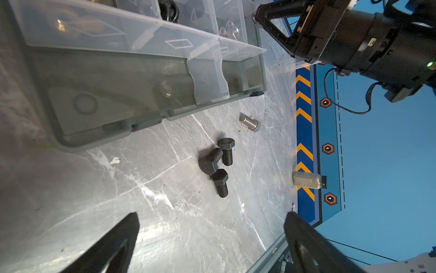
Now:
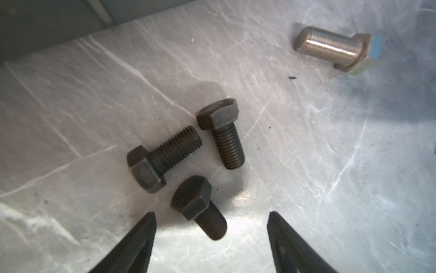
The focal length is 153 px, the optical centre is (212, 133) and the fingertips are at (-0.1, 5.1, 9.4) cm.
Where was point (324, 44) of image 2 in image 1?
[248, 121]
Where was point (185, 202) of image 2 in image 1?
[223, 176]
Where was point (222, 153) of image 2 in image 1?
[225, 159]
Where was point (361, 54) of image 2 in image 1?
[256, 126]
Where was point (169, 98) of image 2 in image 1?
[208, 135]
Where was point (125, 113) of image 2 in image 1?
[195, 141]
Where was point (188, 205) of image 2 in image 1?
[224, 177]
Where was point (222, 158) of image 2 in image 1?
[224, 161]
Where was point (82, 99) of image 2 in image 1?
[182, 134]
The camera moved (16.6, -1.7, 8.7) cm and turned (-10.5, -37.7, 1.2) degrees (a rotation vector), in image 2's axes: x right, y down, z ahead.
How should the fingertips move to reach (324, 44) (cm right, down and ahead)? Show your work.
Same point in image 1: (248, 121)
Lens distortion: small
Without the rotation = (248, 121) rotated by (10.5, 37.7, -1.2) degrees = (406, 73)
Disparity in x = 406 - 324 = 82 px
Pixels from centre = 406 - 212 = 194 px
Depth = (focal length * move right - pixels from centre * move ahead) / disparity = (153 * 16.6 - 194 * 8.7) / 82 = (2539.8 - 1687.8) / 82 = 852 / 82 = 10.4 cm
Right of the camera: about 7.7 cm
Down from the camera: about -5.6 cm
Offset = (right, down, depth) - fingertips = (7.7, -5.6, 10.4) - (-0.1, 5.1, 9.4) = (7.8, -10.7, 1.0) cm
Is that point where the fingertips would close? no
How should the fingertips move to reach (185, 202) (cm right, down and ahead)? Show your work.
Same point in image 1: (223, 176)
Lens distortion: small
Without the rotation = (223, 176) rotated by (10.5, 37.7, -1.2) degrees = (347, 153)
Disparity in x = 347 - 185 = 162 px
Pixels from centre = 347 - 212 = 135 px
Depth = (focal length * move right - pixels from centre * move ahead) / disparity = (153 * 16.6 - 135 * 8.7) / 162 = (2539.8 - 1174.5) / 162 = 1365.3 / 162 = 8.4 cm
Right of the camera: about -1.5 cm
Down from the camera: about 3.5 cm
Offset = (right, down, depth) - fingertips = (-1.5, 3.5, 8.4) - (-0.1, 5.1, 9.4) = (-1.4, -1.6, -1.0) cm
Is that point where the fingertips would close? maybe
